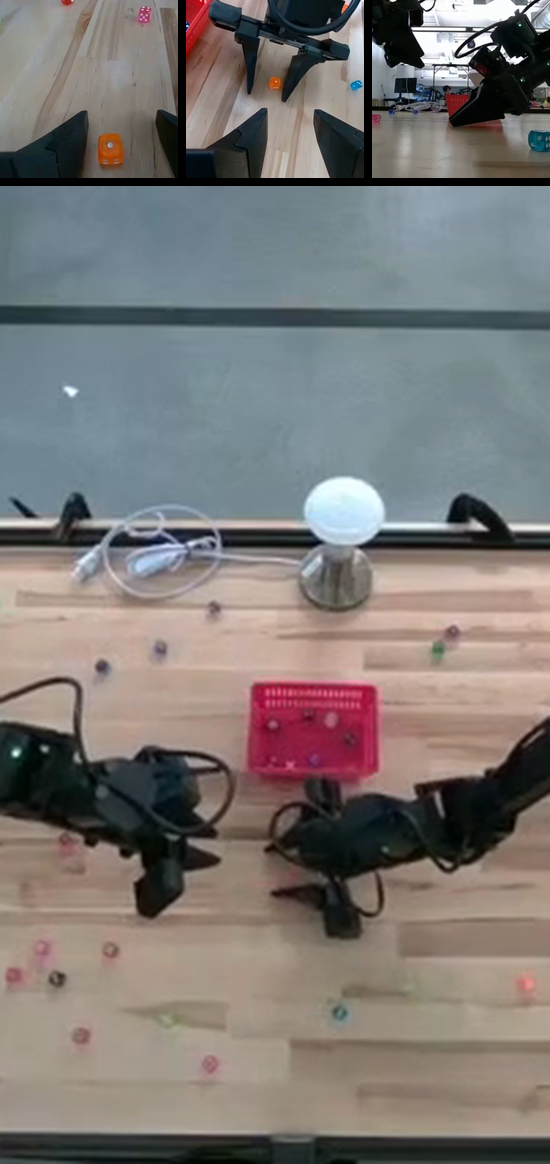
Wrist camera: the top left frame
Input: How do I reposition the tool tip sideways and up or down so it's aimed at the orange die near (109,148) in cm? Roughly is fine.
Output: 1 cm left, 1 cm down
